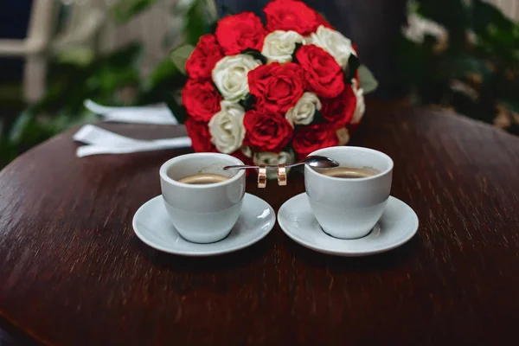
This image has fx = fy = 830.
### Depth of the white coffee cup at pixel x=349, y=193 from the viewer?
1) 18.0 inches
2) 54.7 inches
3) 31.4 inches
3

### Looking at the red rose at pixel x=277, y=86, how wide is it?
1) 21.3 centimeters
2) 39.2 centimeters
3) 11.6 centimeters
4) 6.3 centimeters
4

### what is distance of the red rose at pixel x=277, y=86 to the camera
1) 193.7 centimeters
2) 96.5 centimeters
2

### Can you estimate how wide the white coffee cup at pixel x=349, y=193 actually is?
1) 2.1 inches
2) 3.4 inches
2

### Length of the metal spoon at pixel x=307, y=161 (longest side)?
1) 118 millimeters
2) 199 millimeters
1

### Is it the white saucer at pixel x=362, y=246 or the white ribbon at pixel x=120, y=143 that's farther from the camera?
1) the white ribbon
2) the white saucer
1

